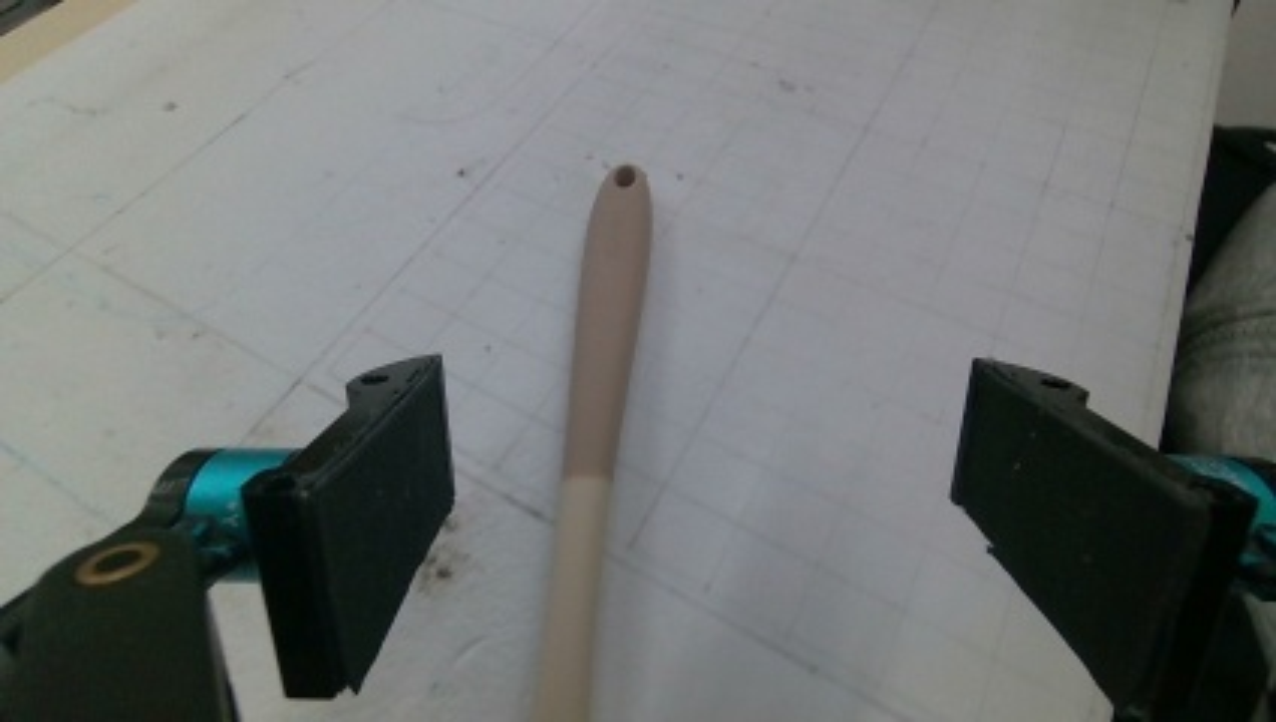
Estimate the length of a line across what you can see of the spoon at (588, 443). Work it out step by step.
Real size ~ 1.5 cm
Edge pixels: (568, 441), (619, 448)
Apparent size = sqrt((619 - 568)**2 + (448 - 441)**2) = 51 px
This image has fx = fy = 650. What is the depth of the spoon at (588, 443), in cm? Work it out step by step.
Depth = focal length * real size / apparent size = 650 * 1.5 / 51 = 19.1 cm
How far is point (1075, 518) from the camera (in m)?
0.077
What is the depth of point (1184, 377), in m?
0.281
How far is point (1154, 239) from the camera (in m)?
0.235
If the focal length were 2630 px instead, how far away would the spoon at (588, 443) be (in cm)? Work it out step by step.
Depth = focal length * real size / apparent size = 2630 * 1.5 / 51 = 77.4 cm
